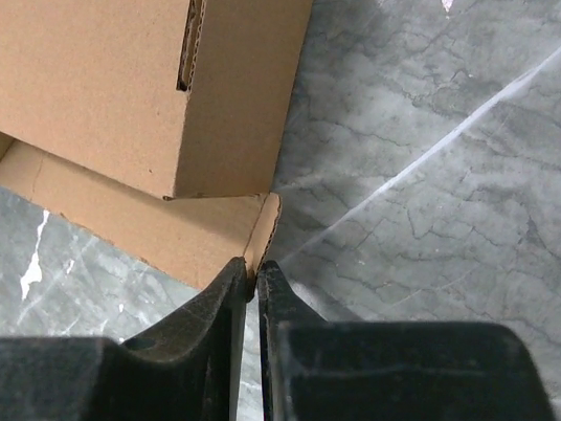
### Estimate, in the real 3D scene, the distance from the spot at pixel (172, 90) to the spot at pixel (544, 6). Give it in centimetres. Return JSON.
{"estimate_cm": 10.6}

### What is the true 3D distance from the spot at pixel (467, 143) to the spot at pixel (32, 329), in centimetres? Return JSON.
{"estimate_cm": 27.7}

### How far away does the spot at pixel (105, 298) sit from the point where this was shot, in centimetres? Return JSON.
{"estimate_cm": 22.2}

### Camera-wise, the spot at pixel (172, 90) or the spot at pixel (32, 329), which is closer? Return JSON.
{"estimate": "spot at pixel (172, 90)"}

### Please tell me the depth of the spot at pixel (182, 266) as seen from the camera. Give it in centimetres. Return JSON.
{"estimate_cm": 17.3}

